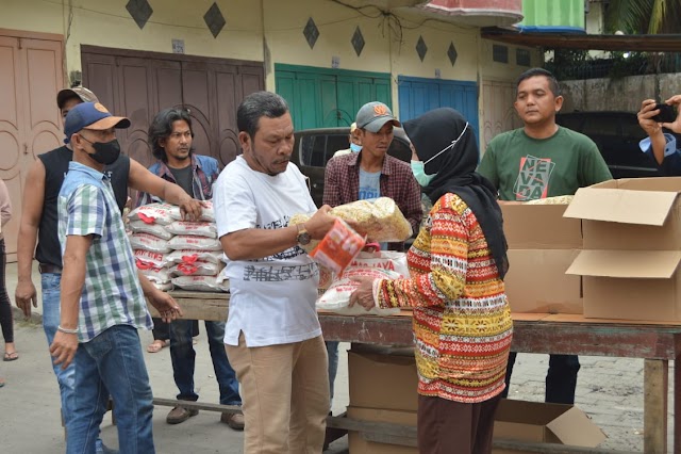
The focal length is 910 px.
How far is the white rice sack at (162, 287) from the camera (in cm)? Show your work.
Opposite edges: (153, 284), (172, 284)
Physical size: about 10.4 cm
Apparent size = 172 - 153 = 19 px
Distance = focal length * physical size / apparent size = 910 * 10.4 / 19 = 498.1 cm
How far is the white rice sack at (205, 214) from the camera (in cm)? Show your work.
Opposite edges: (170, 215), (214, 210)
Physical size: about 22.9 cm
Apparent size = sqrt((214 - 170)^2 + (215 - 210)^2) = 44 px
Distance = focal length * physical size / apparent size = 910 * 22.9 / 44 = 473.6 cm
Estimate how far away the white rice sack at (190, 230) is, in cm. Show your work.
Opposite edges: (165, 226), (216, 231)
Physical size: about 27.2 cm
Apparent size = sqrt((216 - 165)^2 + (231 - 226)^2) = 51 px
Distance = focal length * physical size / apparent size = 910 * 27.2 / 51 = 485.3 cm
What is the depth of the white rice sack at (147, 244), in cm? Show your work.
Opposite edges: (129, 240), (169, 245)
Physical size: about 21.5 cm
Apparent size = sqrt((169 - 129)^2 + (245 - 240)^2) = 40 px
Distance = focal length * physical size / apparent size = 910 * 21.5 / 40 = 489.1 cm
